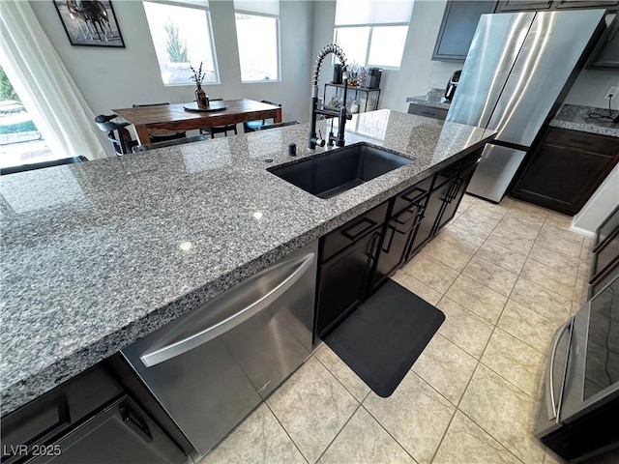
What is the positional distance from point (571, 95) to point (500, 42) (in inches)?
44.3

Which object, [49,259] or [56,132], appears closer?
[49,259]

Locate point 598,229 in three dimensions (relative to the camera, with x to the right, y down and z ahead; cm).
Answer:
(280, -2, 239)

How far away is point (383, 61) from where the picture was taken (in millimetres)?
4129

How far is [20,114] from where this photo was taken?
2713 mm

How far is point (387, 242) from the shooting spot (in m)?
1.42

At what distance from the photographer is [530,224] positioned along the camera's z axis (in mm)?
2656

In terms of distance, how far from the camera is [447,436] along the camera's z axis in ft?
3.76

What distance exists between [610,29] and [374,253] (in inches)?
124

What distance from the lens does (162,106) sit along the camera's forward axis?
10.3 ft

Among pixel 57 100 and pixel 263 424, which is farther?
pixel 57 100

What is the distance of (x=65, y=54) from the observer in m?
2.87

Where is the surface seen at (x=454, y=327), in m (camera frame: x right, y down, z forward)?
(0.95, 0.63, 1.62)

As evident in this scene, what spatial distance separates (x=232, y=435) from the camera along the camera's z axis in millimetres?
1133

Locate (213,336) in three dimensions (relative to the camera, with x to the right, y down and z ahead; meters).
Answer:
(-0.27, 0.29, 0.68)

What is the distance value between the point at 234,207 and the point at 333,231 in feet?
1.21

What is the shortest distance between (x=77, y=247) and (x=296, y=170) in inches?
37.3

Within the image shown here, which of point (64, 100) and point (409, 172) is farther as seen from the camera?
point (64, 100)

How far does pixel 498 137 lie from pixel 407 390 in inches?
111

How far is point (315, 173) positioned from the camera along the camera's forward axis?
1.46 metres

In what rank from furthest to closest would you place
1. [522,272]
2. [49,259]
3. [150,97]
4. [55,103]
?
[150,97], [55,103], [522,272], [49,259]

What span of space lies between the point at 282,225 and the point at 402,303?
1354 millimetres

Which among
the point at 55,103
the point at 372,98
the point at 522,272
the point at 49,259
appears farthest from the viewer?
the point at 372,98
